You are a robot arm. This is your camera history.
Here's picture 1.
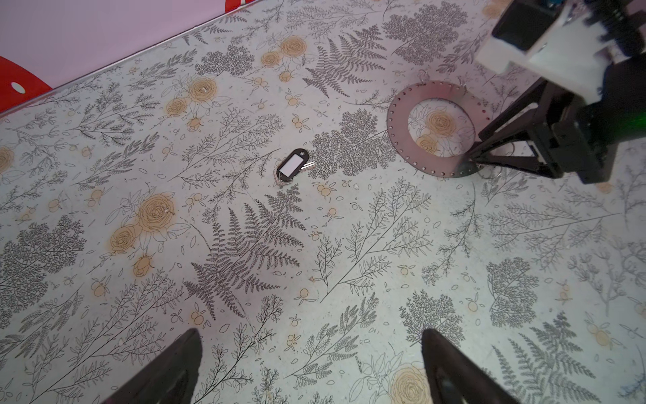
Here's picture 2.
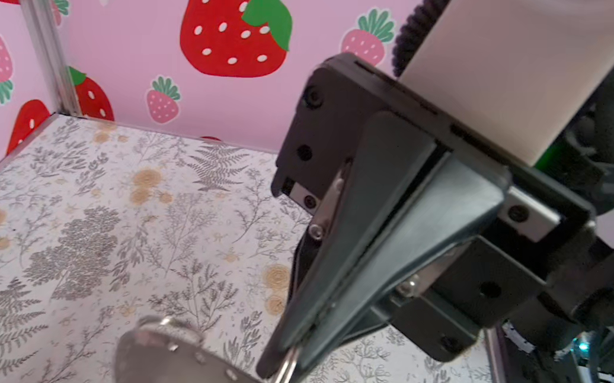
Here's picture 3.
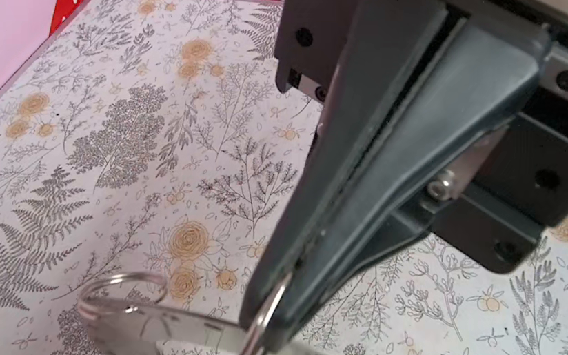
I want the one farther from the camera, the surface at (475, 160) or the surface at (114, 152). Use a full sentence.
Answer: Of the surface at (475, 160) and the surface at (114, 152), the one farther from the camera is the surface at (114, 152).
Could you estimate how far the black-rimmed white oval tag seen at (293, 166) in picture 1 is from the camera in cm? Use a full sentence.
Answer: Looking through the camera, the black-rimmed white oval tag seen at (293, 166) in picture 1 is about 27.3 centimeters away.
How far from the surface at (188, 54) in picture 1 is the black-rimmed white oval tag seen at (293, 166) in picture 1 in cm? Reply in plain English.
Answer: Straight-line distance, the black-rimmed white oval tag seen at (293, 166) in picture 1 to the surface at (188, 54) in picture 1: 24.2 centimeters.
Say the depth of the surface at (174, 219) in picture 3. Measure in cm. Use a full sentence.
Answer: The surface at (174, 219) in picture 3 appears at a camera distance of 47.2 centimeters.
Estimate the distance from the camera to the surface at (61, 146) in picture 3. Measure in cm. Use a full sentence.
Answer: The photo places the surface at (61, 146) in picture 3 at a depth of 54.1 centimeters.
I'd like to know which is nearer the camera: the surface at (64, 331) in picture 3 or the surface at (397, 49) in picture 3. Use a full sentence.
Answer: In the comparison between the surface at (64, 331) in picture 3 and the surface at (397, 49) in picture 3, the closer to the camera is the surface at (397, 49) in picture 3.
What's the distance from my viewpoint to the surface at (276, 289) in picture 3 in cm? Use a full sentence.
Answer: The camera is separated from the surface at (276, 289) in picture 3 by 8.8 centimeters.
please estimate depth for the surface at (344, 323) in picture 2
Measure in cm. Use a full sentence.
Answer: From where the picture was taken, the surface at (344, 323) in picture 2 is about 9.5 centimeters away.
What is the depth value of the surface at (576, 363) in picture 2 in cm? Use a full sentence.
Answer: The distance from the camera to the surface at (576, 363) in picture 2 is 46.5 centimeters.
